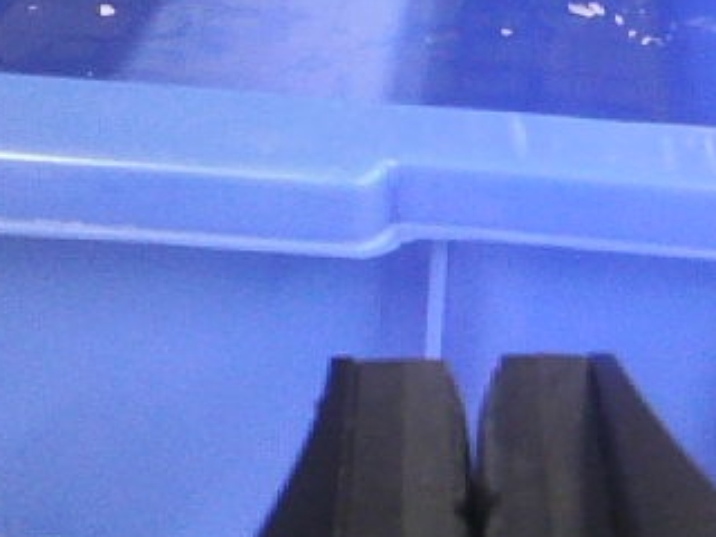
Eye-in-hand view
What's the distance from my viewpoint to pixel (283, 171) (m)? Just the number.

0.17

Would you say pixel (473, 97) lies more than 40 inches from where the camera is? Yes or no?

No

